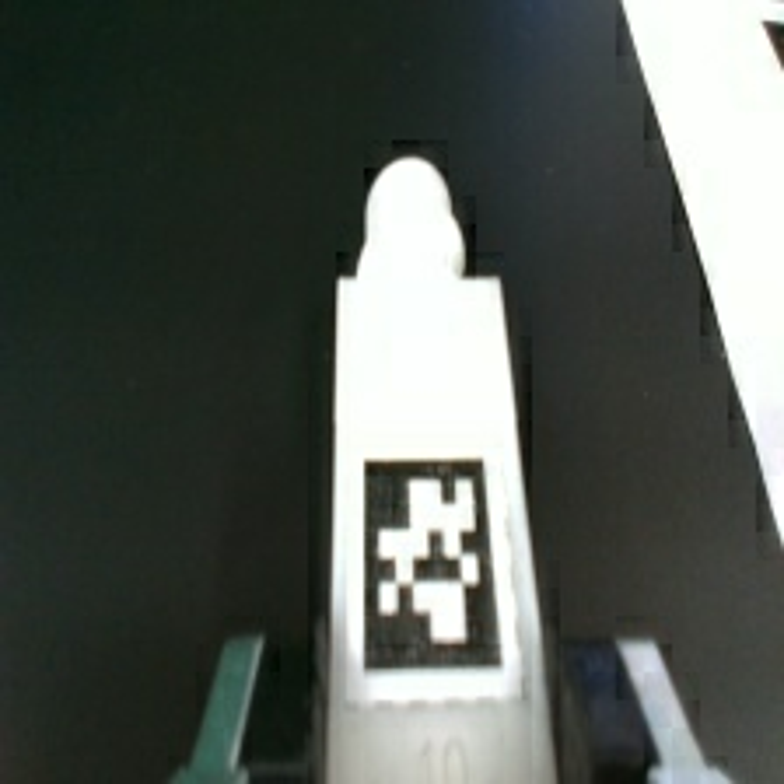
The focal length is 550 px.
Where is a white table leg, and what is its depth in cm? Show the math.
Position in the image: (428, 456)
Endpoints: (334, 470), (519, 470)
Size in pixels = 519 - 334 = 185 px
True size ≈ 3.0 cm
Depth = focal length × true size / size in pixels = 550 × 3.0 / 185 = 8.9 cm
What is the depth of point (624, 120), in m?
0.176
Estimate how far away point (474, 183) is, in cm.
16.1
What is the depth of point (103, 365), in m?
0.129
